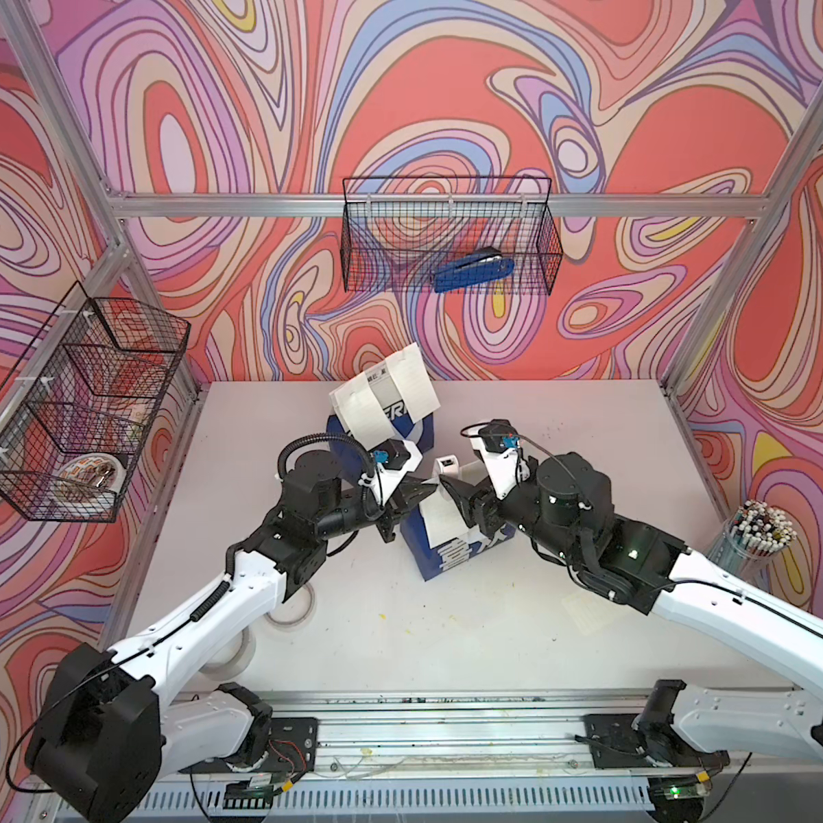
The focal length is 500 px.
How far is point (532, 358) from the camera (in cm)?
121.5
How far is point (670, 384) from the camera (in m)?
1.248
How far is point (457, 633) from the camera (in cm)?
86.0
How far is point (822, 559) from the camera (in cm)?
81.7
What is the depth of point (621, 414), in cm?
119.9
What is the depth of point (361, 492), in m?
0.655
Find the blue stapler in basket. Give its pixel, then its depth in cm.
(476, 272), 92.4 cm
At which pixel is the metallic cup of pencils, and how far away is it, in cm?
(760, 529), 77.4 cm
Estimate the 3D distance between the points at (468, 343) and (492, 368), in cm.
10.9
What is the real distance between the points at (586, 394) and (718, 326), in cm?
31.2
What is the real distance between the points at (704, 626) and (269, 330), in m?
0.991
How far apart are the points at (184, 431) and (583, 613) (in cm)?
95.2
